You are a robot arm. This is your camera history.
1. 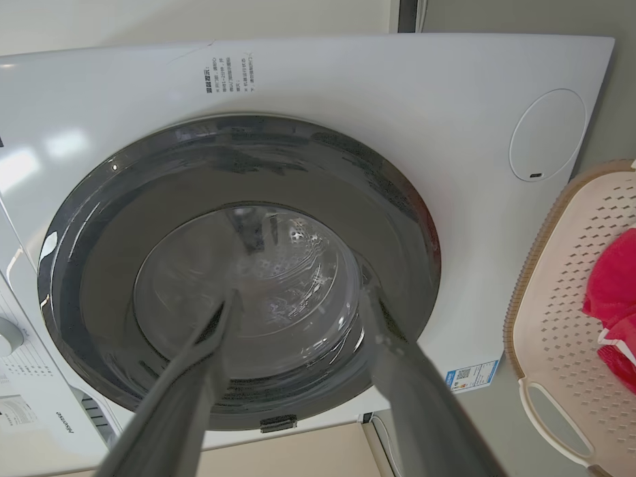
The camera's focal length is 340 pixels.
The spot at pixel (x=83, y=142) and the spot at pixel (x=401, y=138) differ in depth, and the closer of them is the spot at pixel (x=83, y=142).
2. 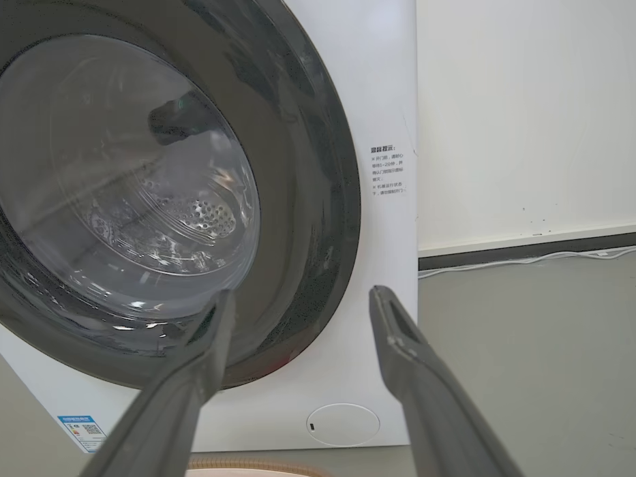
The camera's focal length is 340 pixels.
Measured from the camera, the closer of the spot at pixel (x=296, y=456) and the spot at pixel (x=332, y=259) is the spot at pixel (x=332, y=259).
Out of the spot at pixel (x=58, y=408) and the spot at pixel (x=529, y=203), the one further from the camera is the spot at pixel (x=529, y=203).
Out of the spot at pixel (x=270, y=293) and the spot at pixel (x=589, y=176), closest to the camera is the spot at pixel (x=270, y=293).
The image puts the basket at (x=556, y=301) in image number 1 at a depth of 36 centimetres.
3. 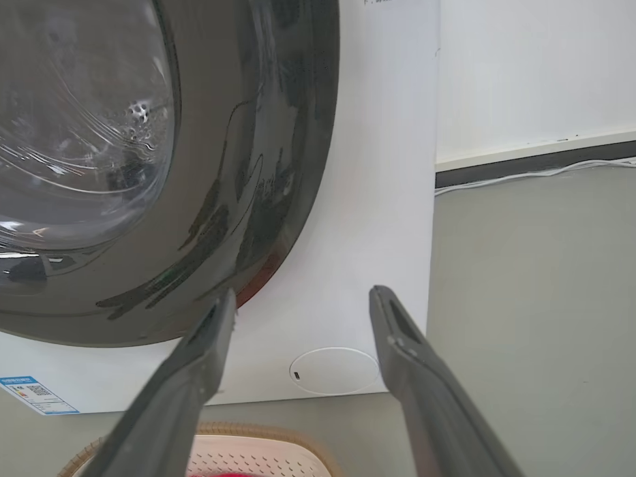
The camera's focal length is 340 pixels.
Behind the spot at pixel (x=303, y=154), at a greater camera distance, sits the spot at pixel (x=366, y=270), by 10 centimetres.
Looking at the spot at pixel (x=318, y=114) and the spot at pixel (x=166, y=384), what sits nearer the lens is the spot at pixel (x=166, y=384).
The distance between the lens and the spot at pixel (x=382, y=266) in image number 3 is 30 centimetres.
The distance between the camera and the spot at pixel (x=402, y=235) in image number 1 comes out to 34 centimetres.
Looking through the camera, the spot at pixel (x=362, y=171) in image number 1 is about 31 centimetres away.
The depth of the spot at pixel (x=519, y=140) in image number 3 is 66 centimetres.
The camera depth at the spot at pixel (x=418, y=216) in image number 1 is 34 centimetres.
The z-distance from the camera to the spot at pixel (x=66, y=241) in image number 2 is 38 centimetres.
